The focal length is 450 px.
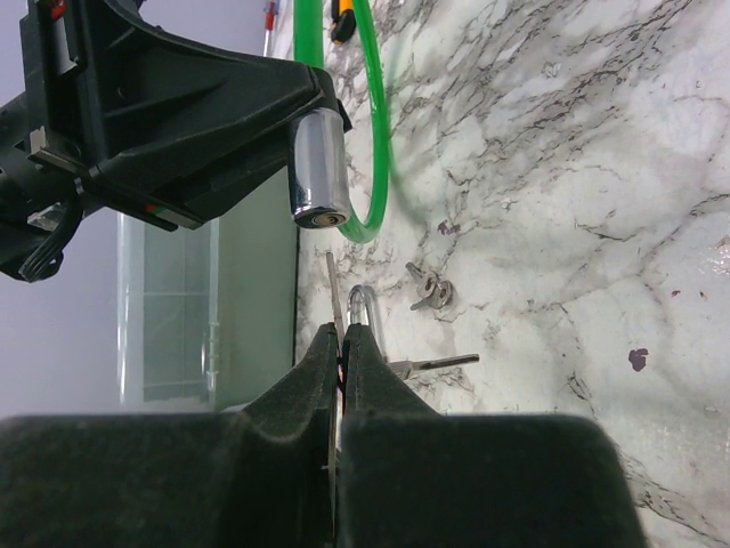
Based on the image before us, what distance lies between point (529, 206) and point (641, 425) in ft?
0.370

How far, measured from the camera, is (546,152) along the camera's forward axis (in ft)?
0.723

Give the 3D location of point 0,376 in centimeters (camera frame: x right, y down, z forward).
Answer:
(-54.9, 14.8, 65.9)

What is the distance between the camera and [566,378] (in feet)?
0.683

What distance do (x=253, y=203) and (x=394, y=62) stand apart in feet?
0.875

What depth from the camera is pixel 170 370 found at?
54.5 centimetres

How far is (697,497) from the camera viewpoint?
0.157 m

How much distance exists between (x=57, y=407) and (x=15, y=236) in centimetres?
61.6

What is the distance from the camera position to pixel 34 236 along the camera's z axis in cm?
21.5

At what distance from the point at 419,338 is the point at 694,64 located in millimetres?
222

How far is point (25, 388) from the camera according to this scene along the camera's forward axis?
2.208ft

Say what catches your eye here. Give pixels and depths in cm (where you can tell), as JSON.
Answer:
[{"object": "key", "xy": [332, 287]}, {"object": "silvery shackle", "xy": [364, 306], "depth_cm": 41.3}]

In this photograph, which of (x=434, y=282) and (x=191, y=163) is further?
(x=434, y=282)

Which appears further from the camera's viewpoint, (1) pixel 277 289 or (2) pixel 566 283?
(1) pixel 277 289

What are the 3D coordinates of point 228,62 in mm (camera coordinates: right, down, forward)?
(-53, -81, 168)

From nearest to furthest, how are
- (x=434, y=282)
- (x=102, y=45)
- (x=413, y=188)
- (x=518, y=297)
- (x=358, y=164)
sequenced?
(x=102, y=45) → (x=518, y=297) → (x=434, y=282) → (x=413, y=188) → (x=358, y=164)

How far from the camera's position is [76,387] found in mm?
701

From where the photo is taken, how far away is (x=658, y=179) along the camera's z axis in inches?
6.69
